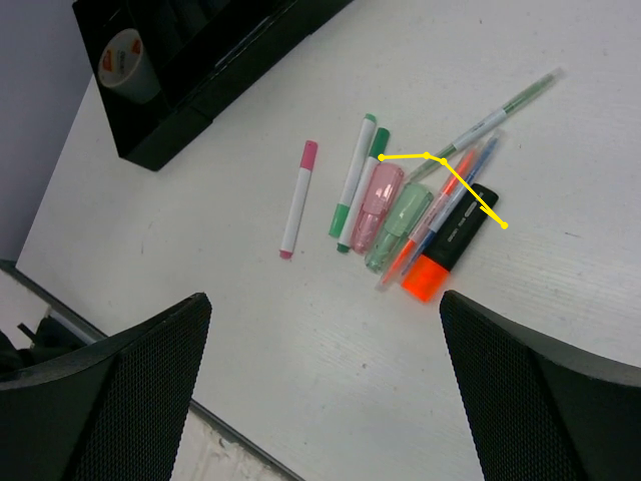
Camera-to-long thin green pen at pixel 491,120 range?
327 mm
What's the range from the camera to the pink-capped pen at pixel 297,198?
394 mm
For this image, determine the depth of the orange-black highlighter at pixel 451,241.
315 mm
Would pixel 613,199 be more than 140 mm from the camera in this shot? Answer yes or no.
Yes
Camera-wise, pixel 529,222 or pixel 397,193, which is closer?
Pixel 529,222
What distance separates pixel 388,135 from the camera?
371 mm
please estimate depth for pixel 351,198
369 mm
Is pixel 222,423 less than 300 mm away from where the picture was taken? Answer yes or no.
No
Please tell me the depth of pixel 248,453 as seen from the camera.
366 mm
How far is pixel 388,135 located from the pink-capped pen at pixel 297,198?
106 mm
